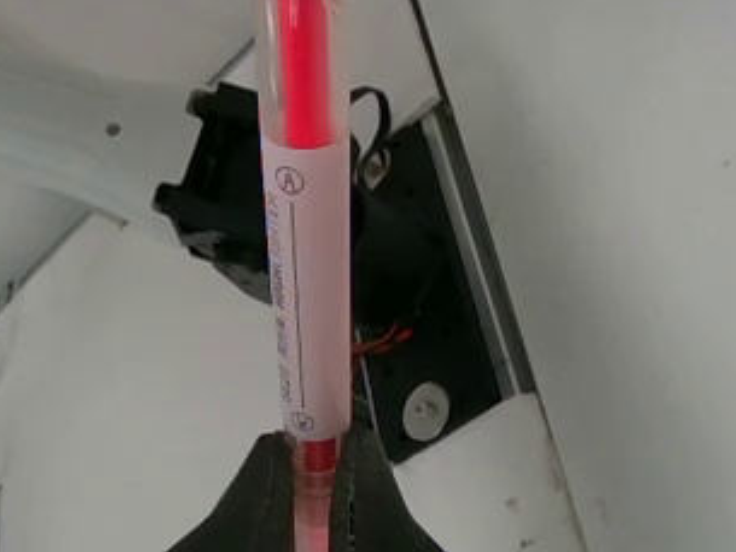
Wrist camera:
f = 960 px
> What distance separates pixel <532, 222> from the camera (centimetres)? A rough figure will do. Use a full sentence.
In this image, the depth of pixel <532, 222> is roughly 47 centimetres.
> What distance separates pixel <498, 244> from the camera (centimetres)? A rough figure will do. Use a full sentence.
In this image, the depth of pixel <498, 244> is roughly 48 centimetres.
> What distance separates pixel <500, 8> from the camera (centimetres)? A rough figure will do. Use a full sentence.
In this image, the depth of pixel <500, 8> is roughly 55 centimetres.
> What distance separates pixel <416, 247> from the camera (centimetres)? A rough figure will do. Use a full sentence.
In this image, the depth of pixel <416, 247> is roughly 48 centimetres.
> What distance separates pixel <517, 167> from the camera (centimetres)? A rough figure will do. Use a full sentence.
In this image, the depth of pixel <517, 167> is roughly 49 centimetres.
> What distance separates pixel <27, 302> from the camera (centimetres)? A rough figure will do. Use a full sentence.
In this image, the depth of pixel <27, 302> is roughly 91 centimetres.
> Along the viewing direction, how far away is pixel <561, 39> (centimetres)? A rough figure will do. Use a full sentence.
Pixel <561, 39> is at a depth of 50 centimetres.
